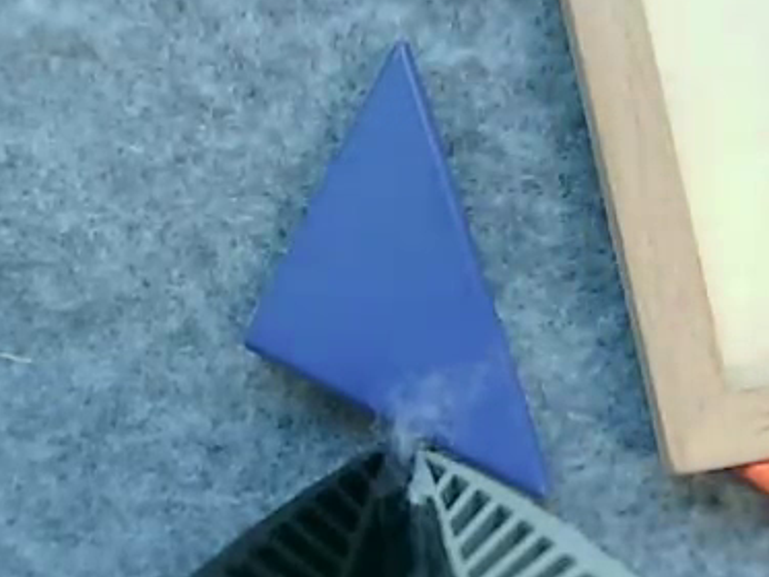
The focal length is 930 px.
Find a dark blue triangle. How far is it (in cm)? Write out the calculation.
Position in the image: (398, 299)
Opposite edges: (246, 343), (479, 266)
Apparent size = √((479 − 246)² + (343 − 266)²) = 245 px
True size ≈ 3.2 cm
Depth = focal length × true size / apparent size = 930 × 3.2 / 245 = 12.1 cm
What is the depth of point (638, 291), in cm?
12.3
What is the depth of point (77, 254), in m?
0.134
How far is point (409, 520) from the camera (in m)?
0.115
